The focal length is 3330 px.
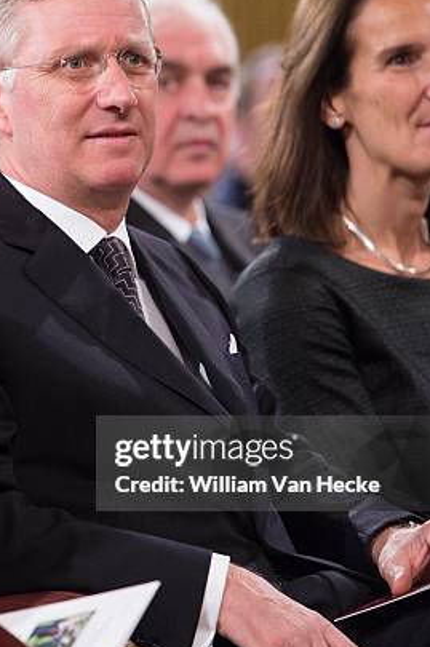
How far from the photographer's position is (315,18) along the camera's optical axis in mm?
6241

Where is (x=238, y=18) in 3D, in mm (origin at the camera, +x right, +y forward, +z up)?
(111, 15439, 1414)

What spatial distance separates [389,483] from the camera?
5.60 metres

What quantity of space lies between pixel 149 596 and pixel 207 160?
16.8 feet

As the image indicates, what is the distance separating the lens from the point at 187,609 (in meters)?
4.36

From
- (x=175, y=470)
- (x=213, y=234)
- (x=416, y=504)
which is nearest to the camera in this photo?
(x=175, y=470)

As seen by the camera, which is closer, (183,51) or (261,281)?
(261,281)

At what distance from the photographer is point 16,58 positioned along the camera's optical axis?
4.83 meters

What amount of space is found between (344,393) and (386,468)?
15cm

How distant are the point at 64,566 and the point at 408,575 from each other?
0.77 meters

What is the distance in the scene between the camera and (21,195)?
4.84 metres

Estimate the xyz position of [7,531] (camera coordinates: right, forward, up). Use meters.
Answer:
(-0.27, 4.26, -0.27)

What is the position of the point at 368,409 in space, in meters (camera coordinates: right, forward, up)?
(0.26, 5.69, -0.15)

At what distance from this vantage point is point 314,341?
18.8 feet

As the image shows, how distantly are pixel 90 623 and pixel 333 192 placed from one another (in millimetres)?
2939

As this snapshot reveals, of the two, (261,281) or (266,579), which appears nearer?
(266,579)

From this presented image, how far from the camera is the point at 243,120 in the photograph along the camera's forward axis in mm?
12685

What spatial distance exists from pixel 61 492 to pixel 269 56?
838cm

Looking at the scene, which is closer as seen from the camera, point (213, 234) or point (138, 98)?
point (138, 98)

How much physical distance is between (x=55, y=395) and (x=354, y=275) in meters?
1.55

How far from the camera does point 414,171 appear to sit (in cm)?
623

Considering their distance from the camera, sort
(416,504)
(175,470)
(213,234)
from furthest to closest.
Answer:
(213,234) > (416,504) > (175,470)

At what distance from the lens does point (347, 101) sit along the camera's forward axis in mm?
6298
